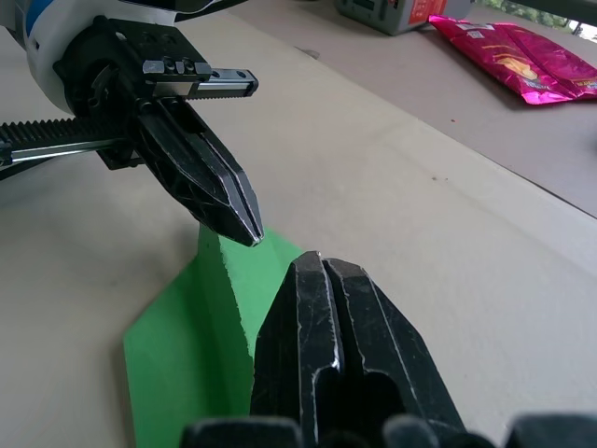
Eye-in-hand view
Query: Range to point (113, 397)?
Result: approximately 15.3 centimetres
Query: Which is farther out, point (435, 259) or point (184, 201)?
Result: point (435, 259)
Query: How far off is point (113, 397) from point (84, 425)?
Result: approximately 1.3 centimetres
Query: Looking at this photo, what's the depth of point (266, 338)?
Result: approximately 6.8 centimetres
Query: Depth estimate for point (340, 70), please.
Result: approximately 35.1 centimetres
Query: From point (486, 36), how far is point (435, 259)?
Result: approximately 31.1 centimetres
